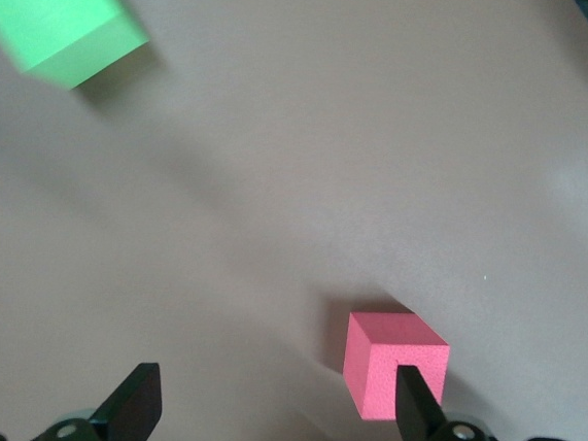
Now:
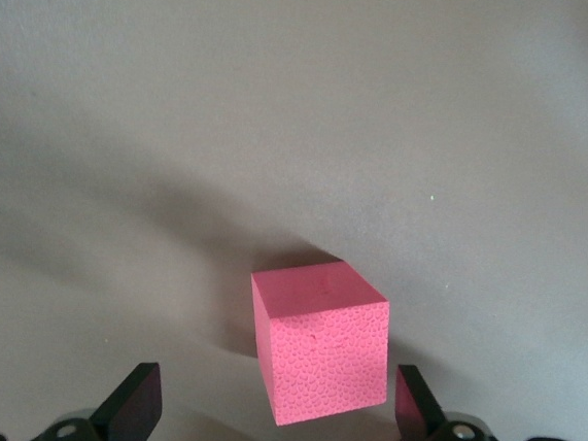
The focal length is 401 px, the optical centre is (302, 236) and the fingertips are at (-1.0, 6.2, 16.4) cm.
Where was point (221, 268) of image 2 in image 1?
[330, 306]
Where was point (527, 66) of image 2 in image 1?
[566, 194]
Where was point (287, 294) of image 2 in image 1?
[379, 330]
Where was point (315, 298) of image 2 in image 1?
[399, 335]
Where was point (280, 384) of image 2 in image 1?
[369, 390]
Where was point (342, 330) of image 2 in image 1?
[416, 360]
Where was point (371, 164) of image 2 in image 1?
[444, 248]
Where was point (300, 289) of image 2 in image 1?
[386, 327]
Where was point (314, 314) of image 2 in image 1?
[399, 346]
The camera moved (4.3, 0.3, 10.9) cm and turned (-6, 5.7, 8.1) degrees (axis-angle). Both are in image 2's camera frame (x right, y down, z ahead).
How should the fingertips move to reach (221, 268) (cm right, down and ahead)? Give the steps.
In image 1: (330, 306)
Lens distortion: small
Corrected for the turn = (330, 306) rotated by (6, -5.7, -8.1) degrees = (297, 262)
Disparity in x = 297 − 221 = 76 px
Pixels from centre = 297 − 302 = -5 px
Depth = (focal length × move right − pixels from centre × move ahead) / disparity = (401 × 4.3 − (-5) × 10.9) / 76 = (1724.3 − (-54.5)) / 76 = 1778.8 / 76 = 23.4 cm
Right of the camera = (x − centre x) × depth / focal length = (221 − 302) × 23.4 / 401 = -4.7 cm
Down from the camera = (y − centre y) × depth / focal length = (268 − 236) × 23.4 / 401 = 1.9 cm
Offset = (right, down, depth) − fingertips = (-4.7, 1.9, 23.4) − (-1.0, 6.2, 16.4) = (-3.7, -4.3, 7.0) cm
Is that point where the fingertips would close? no
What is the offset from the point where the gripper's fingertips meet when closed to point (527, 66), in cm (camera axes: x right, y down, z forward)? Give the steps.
In image 1: (566, 194)
Lens distortion: small
Corrected for the turn = (566, 194) rotated by (6, -5.7, -8.1) degrees = (506, 122)
Disparity in y = 122 − 66 = 56 px
Pixels from centre = 122 − 236 = -114 px
Depth = (focal length × move down − pixels from centre × move ahead) / disparity = (401 × 0.3 − (-114) × 10.9) / 56 = (120.3 − (-1242.6)) / 56 = 1362.9 / 56 = 24.3 cm
Right of the camera ≈ 13.8 cm
Down from the camera ≈ -10.4 cm
Offset = (right, down, depth) − fingertips = (13.8, -10.4, 24.3) − (-1.0, 6.2, 16.4) = (14.8, -16.6, 7.9) cm
Is that point where the fingertips would close? no
